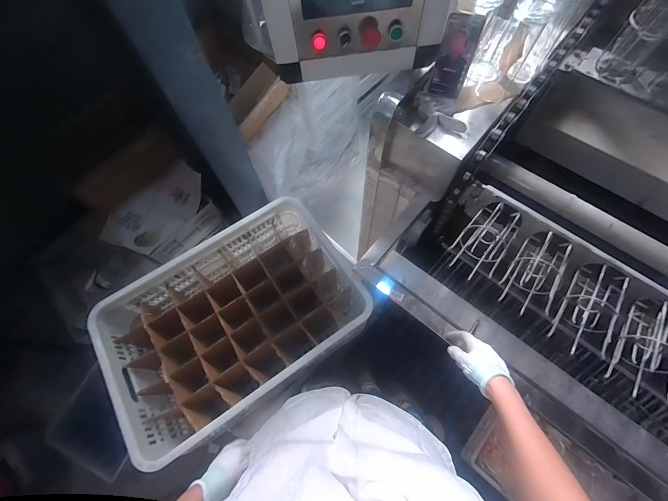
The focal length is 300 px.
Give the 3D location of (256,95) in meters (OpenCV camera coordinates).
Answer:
(-0.377, -0.751, 1.457)

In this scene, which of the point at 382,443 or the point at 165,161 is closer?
the point at 382,443

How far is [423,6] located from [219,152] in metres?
0.929

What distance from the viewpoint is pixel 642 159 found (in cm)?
82.2

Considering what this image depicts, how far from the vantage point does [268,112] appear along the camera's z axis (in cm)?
154.2

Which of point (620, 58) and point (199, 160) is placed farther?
point (199, 160)

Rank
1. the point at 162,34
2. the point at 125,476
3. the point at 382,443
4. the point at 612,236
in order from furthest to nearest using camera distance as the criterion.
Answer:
the point at 125,476, the point at 162,34, the point at 612,236, the point at 382,443

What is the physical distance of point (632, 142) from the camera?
2.707ft

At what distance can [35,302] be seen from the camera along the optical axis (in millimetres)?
1456

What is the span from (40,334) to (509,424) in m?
2.066

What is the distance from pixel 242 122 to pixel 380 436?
4.926ft

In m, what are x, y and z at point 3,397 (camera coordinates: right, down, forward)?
(-1.589, 0.705, 1.442)

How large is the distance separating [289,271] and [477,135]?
58.3cm

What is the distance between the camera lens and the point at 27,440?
4.804 ft

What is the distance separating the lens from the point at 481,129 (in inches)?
27.39

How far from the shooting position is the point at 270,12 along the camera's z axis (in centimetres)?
57.0

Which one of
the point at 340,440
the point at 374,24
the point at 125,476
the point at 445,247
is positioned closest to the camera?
the point at 340,440

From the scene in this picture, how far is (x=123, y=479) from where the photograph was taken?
1368 millimetres

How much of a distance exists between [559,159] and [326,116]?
4.399ft

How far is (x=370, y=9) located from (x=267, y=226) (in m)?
0.591

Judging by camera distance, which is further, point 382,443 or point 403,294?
point 403,294

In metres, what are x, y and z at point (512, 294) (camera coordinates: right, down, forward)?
(0.582, 0.142, 0.981)

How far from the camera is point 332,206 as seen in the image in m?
2.093
